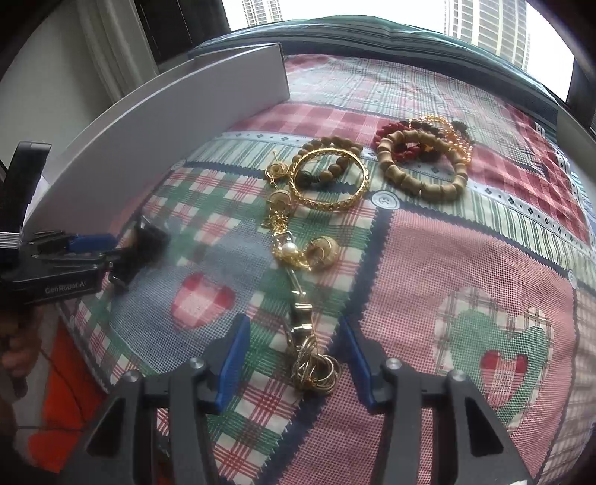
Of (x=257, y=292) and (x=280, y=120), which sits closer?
(x=257, y=292)

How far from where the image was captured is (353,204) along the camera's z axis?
0.549 ft

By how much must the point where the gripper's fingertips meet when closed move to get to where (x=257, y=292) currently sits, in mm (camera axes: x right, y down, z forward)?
(-24, -14, 16)

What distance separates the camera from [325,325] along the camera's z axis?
0.128 meters

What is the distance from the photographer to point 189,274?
15.9 centimetres

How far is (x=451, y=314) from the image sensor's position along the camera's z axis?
11.7 centimetres

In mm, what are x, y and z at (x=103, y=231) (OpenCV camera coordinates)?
(-237, -33, 211)

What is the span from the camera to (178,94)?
7.32 inches

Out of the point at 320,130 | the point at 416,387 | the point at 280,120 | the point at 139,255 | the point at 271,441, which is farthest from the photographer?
the point at 280,120

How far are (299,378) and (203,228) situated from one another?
0.451ft

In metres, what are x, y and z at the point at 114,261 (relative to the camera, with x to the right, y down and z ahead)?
(-0.148, 0.003, 0.147)

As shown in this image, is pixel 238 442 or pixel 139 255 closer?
pixel 238 442

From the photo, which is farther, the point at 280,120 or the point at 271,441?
the point at 280,120

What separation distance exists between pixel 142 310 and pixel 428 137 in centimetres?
29.5

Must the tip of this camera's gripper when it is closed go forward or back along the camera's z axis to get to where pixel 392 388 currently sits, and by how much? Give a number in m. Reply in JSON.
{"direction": "back", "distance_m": 0.063}

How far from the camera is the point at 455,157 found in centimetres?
16.0

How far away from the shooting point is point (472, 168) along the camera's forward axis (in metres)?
0.176

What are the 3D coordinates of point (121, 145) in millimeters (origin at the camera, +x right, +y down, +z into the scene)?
(-191, -124, 176)

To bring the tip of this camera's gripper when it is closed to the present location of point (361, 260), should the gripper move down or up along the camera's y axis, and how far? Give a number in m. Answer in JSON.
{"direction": "up", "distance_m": 0.035}

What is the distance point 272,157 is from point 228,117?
0.114m

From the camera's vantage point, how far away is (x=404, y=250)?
0.467 ft

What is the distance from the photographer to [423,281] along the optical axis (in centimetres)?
13.1

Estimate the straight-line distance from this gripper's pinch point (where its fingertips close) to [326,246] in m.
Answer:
0.051

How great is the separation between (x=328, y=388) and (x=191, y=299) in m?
0.107

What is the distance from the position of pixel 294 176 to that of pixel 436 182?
13.0 cm

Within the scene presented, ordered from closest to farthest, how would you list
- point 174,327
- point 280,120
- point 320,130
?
point 174,327, point 320,130, point 280,120

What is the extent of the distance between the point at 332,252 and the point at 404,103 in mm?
292
